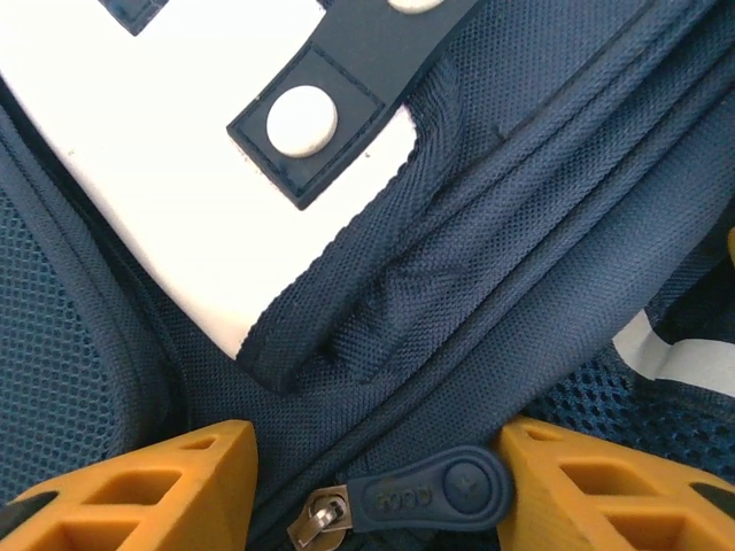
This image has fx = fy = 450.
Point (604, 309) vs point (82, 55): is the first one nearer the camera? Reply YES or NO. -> YES.
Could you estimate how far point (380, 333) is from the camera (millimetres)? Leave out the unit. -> 85
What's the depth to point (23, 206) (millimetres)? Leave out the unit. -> 91
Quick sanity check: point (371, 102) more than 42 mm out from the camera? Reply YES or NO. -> YES.
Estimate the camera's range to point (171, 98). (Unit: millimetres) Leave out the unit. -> 99
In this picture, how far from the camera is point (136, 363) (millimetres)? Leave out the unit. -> 87
